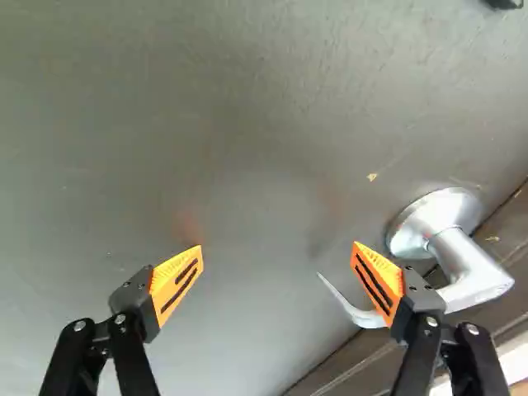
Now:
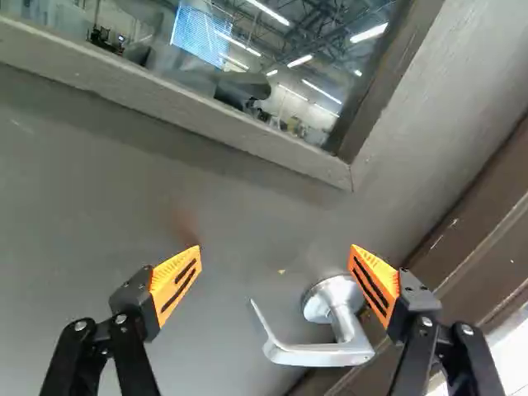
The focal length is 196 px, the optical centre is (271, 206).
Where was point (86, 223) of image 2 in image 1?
[104, 74]
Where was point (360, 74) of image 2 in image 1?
out of view
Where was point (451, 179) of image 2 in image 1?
out of view
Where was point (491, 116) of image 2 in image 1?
out of view
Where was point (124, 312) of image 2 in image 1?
on the gripper
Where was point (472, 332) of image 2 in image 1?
on the gripper
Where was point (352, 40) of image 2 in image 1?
out of view
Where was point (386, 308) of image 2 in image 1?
on the gripper
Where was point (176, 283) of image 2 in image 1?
on the gripper
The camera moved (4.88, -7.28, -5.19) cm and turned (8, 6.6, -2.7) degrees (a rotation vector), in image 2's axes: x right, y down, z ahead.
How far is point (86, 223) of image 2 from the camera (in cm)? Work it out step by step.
Same point in image 1: (104, 74)
Lens distortion: too large to triangulate
Depth by eye ~ 15.0 cm
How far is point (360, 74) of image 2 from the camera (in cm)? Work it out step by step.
Same point in image 1: out of view, so can't triangulate
Depth by eye ~ 14.7 cm
